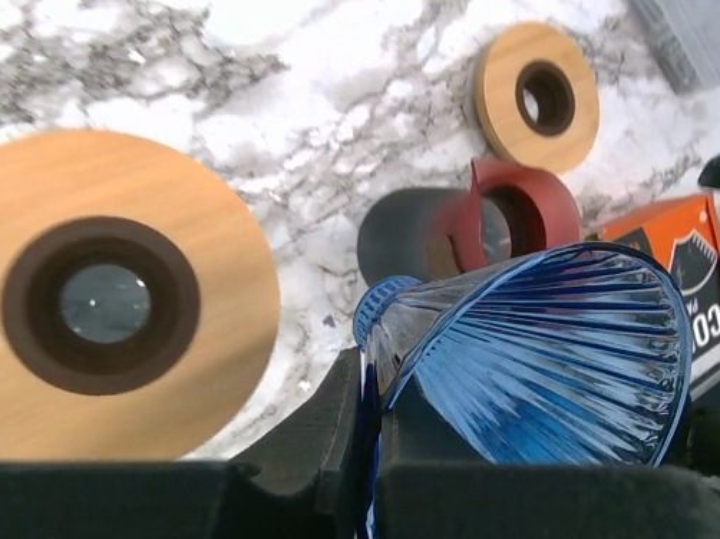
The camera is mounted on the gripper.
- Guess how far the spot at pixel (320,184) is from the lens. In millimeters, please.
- 386 mm
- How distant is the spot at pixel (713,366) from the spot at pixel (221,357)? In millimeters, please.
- 550 mm
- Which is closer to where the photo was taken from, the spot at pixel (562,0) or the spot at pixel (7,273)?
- The spot at pixel (7,273)
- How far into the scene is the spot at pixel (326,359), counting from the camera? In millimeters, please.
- 382 mm
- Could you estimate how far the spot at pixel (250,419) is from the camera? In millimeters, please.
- 359 mm
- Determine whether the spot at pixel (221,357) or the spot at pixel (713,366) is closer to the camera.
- The spot at pixel (221,357)
